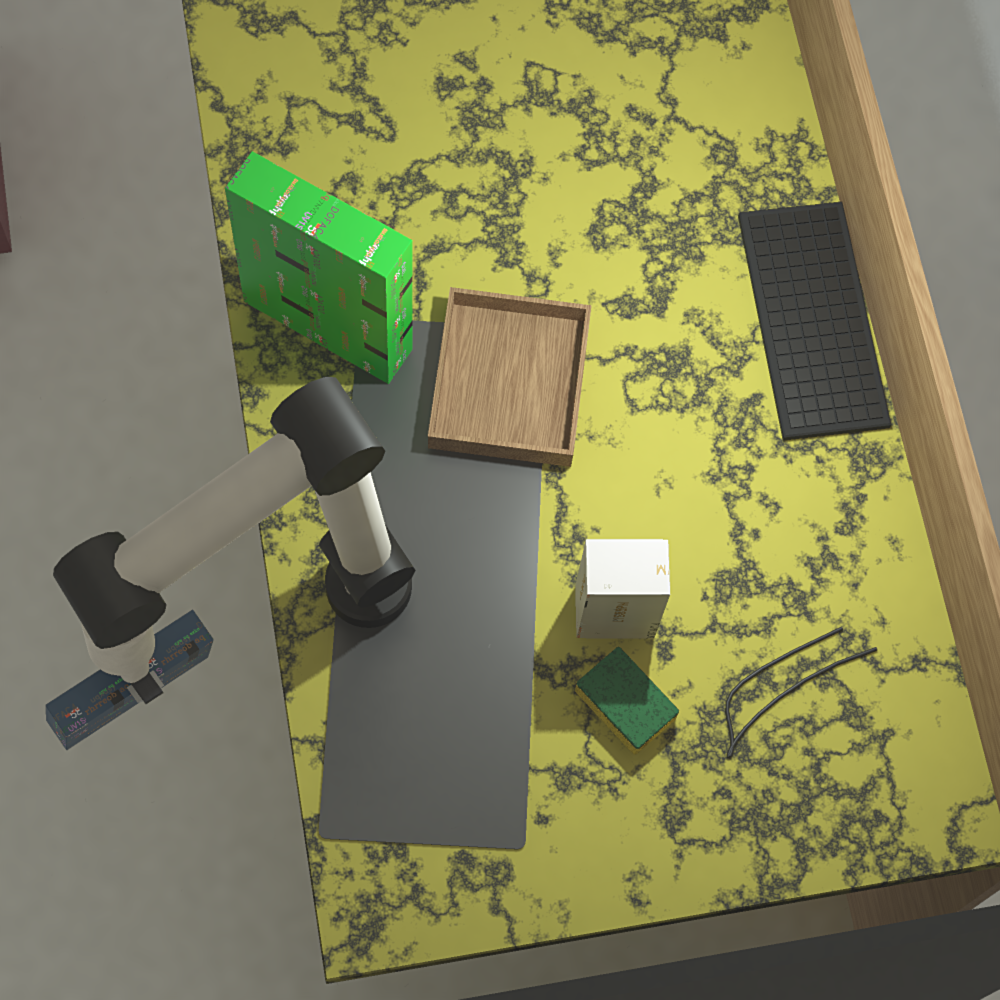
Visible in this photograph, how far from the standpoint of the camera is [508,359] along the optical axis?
2.531 m

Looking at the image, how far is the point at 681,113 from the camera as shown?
266.6 cm

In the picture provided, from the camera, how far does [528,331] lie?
254.5 cm

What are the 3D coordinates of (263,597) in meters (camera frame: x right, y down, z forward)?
(-0.366, 0.151, 3.287)

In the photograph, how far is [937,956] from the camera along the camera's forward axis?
2067mm

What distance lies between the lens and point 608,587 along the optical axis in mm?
2271

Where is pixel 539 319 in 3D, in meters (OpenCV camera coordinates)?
(0.047, -0.217, 2.551)

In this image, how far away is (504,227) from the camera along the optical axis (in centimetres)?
260.0

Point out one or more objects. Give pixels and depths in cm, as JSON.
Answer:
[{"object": "box", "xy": [622, 588], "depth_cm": 227.1}]

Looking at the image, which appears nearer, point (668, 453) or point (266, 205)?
point (266, 205)

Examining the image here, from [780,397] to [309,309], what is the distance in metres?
0.566

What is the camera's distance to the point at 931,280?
3.526 meters

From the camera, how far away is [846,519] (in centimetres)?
248.2

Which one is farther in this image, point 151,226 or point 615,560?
point 151,226

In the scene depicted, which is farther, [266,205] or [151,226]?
[151,226]

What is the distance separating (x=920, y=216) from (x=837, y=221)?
1.019m

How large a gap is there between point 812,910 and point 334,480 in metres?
1.495

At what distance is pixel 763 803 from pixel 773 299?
0.614 metres
